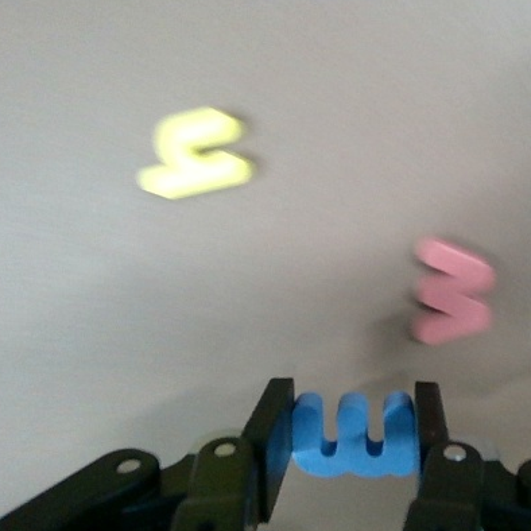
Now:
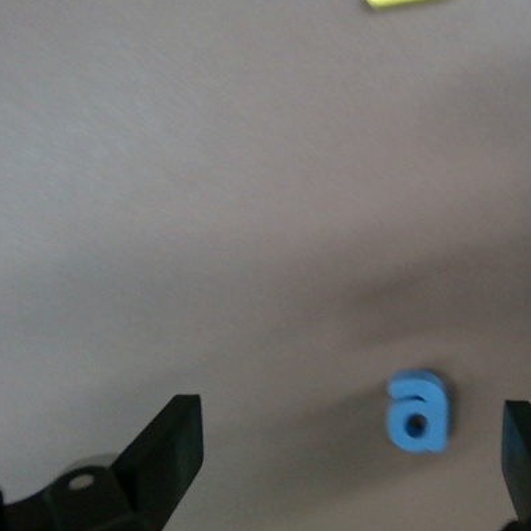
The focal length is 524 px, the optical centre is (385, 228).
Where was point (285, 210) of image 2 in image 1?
[105, 384]
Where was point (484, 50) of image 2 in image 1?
[275, 231]
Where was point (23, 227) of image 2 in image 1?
out of view
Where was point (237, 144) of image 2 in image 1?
[55, 324]
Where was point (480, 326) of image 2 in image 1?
[305, 492]
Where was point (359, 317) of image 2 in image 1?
hidden
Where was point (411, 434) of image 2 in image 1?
out of view
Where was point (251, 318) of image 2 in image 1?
hidden
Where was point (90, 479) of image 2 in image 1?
on the gripper
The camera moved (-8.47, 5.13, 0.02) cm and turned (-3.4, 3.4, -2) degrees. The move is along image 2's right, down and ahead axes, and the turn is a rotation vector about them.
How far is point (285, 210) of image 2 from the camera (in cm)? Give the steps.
In image 1: (105, 384)
Lens distortion: small
Without the rotation = (105, 384) rotated by (3.4, -3.4, 2) degrees = (64, 345)
Parallax in x = 64 - 285 = -221 px
Pixels from centre = 64 - 385 = -321 px
Depth = (focal length * move right - pixels from centre * move ahead) / parallax = (524 * (-8.47) - (-321) * 0.02) / (-221) = (-4438.28 - (-6.42)) / (-221) = -4431.86 / (-221) = 20.1 cm
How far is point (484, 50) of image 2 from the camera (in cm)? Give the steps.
In image 1: (275, 231)
Lens distortion: small
Without the rotation = (275, 231) rotated by (3.4, -3.4, 2) degrees = (242, 195)
Parallax in x = 242 - 484 = -242 px
Pixels from centre = 242 - 385 = -143 px
Depth = (focal length * move right - pixels from centre * move ahead) / parallax = (524 * (-8.47) - (-143) * 0.02) / (-242) = (-4438.28 - (-2.86)) / (-242) = -4435.42 / (-242) = 18.3 cm
